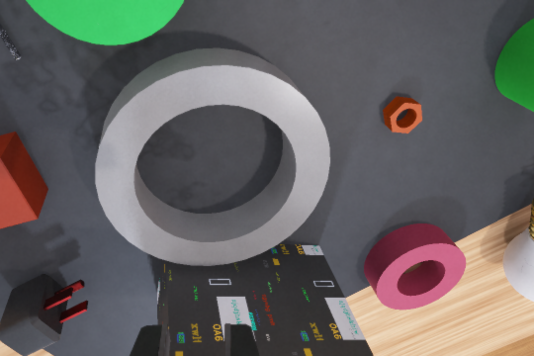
Before grasping the box at (262, 299), does the gripper need to go left?
A. No
B. Yes
A
Lateral offset direction of the nut relative to the TCP: left or right?
A. right
B. left
A
Is the charger left or right of the robot hand?
A. left
B. right
A
The gripper tips — how far from the roll of tape at (182, 93)?
A. 3.6 inches
B. 2.4 inches
A
